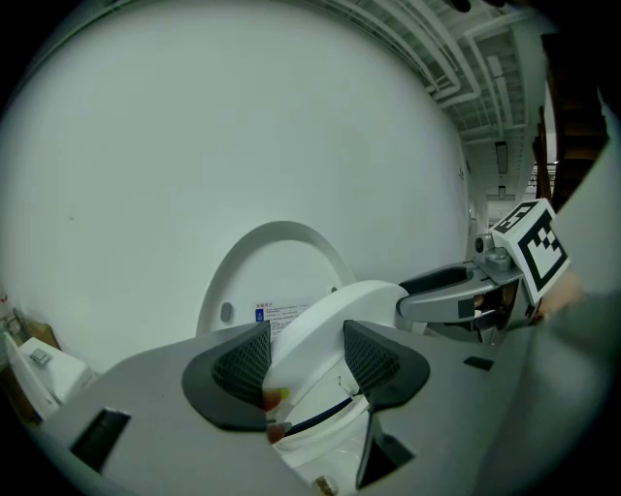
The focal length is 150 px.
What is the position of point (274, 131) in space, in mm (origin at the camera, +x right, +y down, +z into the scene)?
(-101, -339, 347)

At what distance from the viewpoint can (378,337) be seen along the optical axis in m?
0.064

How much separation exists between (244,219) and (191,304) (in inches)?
10.28

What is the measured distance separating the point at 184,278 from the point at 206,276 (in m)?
0.061

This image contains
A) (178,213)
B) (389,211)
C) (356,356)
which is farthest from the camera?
(389,211)

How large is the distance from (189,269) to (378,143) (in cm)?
80.0

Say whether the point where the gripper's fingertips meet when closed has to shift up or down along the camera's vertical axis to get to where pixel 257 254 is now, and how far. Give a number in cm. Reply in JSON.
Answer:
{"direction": "up", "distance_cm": 4.3}

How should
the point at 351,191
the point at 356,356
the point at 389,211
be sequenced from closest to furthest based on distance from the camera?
the point at 356,356, the point at 351,191, the point at 389,211

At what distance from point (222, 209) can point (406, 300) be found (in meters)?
0.396

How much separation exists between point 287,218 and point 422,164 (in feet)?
2.909

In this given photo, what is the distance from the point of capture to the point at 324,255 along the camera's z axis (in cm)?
39.0

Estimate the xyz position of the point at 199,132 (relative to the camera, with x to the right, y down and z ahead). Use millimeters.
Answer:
(-288, -309, 268)

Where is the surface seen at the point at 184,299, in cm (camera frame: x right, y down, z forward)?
(-31.8, 13.0, 29.7)

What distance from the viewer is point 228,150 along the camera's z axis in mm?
308

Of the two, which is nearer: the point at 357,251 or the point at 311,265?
the point at 311,265

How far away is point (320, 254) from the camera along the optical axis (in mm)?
389

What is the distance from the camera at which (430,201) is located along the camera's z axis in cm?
72.7

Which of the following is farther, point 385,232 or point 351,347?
point 385,232

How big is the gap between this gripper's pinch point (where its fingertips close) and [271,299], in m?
0.231

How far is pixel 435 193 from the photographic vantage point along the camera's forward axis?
75.7cm

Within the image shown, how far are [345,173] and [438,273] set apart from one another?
1.371 feet

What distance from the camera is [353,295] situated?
106 mm

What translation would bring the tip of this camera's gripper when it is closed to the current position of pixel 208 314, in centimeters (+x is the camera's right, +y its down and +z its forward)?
(-18.9, 6.3, 10.9)

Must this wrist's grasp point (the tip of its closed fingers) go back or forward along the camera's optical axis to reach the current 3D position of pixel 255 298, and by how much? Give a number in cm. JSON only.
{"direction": "forward", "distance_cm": 18.6}

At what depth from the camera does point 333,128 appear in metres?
0.417

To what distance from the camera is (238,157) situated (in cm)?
32.1
